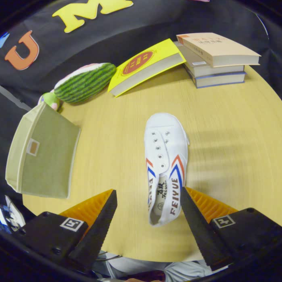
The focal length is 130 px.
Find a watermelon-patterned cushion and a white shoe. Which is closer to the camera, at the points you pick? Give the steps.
Watermelon-patterned cushion: at (84, 82), depth ≈ 39.5 cm
White shoe: at (164, 165), depth ≈ 21.0 cm
Depths: 21.0 < 39.5
Answer: white shoe
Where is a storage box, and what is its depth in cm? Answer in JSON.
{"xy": [43, 157], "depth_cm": 25.7}
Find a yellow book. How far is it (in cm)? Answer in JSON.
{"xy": [146, 67], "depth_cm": 31.4}
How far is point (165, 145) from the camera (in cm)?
22.8
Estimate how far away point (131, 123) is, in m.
0.35
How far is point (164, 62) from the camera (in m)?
0.29
